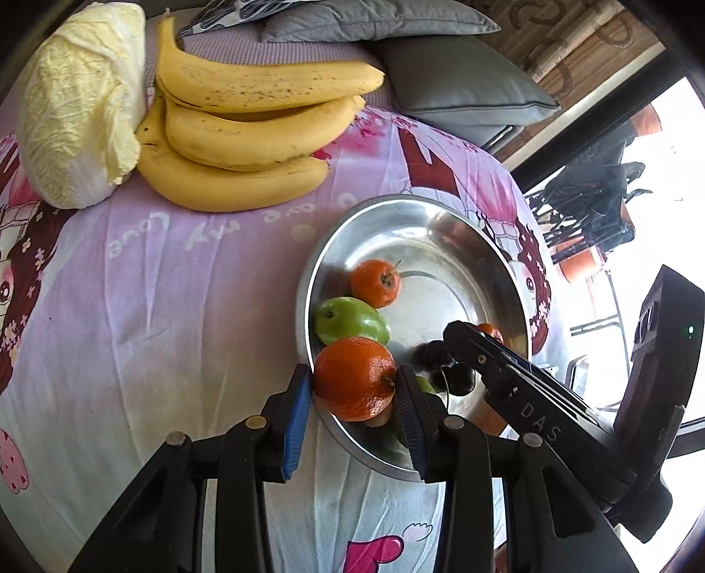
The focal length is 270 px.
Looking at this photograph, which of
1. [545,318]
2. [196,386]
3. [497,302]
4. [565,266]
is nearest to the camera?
[196,386]

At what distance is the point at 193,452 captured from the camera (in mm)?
63

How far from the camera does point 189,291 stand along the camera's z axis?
0.157m

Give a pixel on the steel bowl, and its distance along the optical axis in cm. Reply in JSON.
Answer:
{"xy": [440, 229], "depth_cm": 23.8}

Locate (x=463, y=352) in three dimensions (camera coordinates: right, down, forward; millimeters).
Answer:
(66, 29, 149)

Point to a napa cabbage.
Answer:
(79, 101)

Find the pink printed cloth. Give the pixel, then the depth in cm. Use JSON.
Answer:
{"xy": [154, 308], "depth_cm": 14.3}

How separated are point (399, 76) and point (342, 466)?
0.522m

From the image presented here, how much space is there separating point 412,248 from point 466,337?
0.363ft

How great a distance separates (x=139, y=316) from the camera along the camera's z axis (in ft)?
0.450

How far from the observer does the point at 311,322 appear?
16.2 centimetres

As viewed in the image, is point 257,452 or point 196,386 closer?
point 257,452

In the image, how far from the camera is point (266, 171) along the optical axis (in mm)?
178

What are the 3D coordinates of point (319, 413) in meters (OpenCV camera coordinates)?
(-0.018, 0.062, 0.143)

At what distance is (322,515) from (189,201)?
9.47 inches

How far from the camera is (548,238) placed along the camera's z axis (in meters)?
0.877

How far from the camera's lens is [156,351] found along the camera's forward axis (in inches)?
5.42

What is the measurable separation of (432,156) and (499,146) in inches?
10.01

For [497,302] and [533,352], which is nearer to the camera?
[497,302]

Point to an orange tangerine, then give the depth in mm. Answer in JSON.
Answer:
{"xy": [353, 377], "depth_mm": 108}

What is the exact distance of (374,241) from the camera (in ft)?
0.707
